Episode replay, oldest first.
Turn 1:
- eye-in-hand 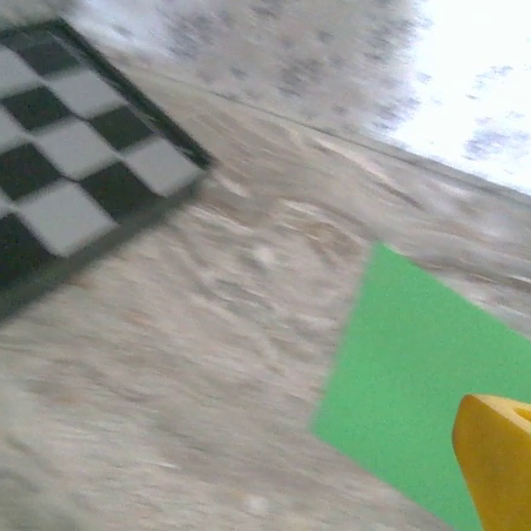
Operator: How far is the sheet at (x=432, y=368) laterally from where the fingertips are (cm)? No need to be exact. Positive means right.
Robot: +16
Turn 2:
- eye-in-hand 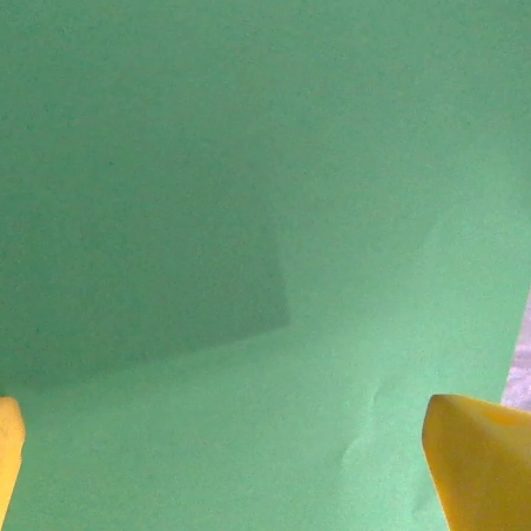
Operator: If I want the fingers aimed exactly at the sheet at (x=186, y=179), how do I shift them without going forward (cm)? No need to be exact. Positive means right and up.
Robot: [-1, +4]
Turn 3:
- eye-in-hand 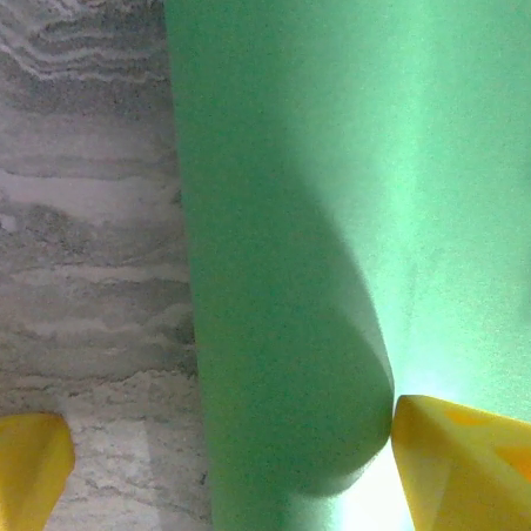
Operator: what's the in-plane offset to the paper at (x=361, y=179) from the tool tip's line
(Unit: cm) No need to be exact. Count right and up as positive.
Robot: [+2, +5]
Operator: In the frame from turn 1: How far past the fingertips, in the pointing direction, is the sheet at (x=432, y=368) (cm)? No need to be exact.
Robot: 21
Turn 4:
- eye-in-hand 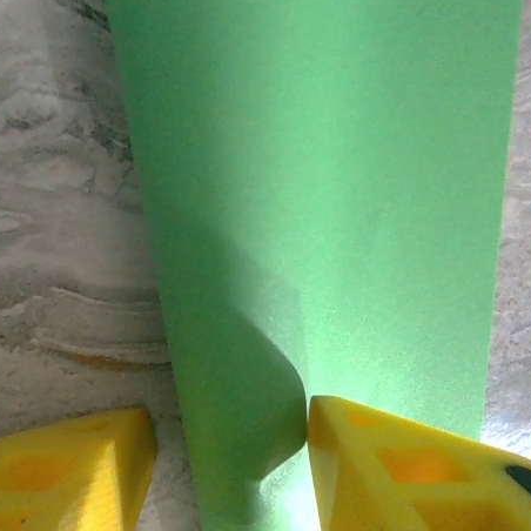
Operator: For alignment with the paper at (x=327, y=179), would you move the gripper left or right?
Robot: right
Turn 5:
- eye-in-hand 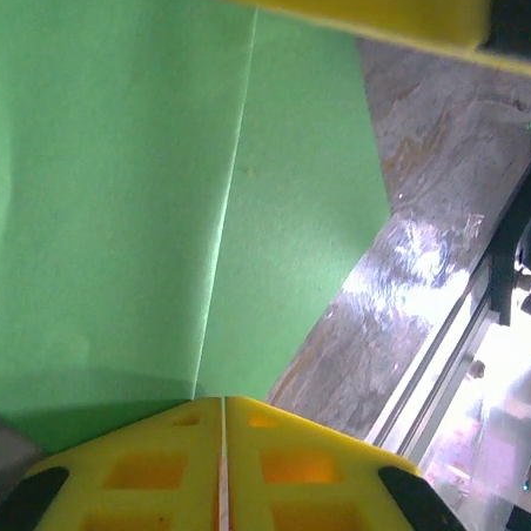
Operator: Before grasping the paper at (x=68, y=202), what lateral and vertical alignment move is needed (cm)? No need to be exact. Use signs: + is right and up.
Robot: [-2, +5]
